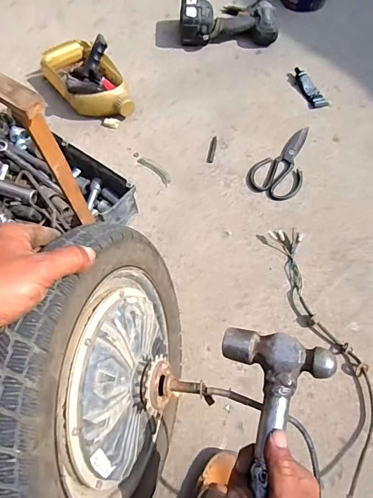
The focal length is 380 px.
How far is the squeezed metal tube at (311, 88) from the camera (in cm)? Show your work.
Edge pixels: (294, 68), (323, 107)
Physical size ≈ 11.1 cm
Apparent size = √((323 − 294)² + (107 − 68)²) = 49 px
Depth = focal length × physical size / apparent size = 380 × 11.1 / 49 = 86.1 cm
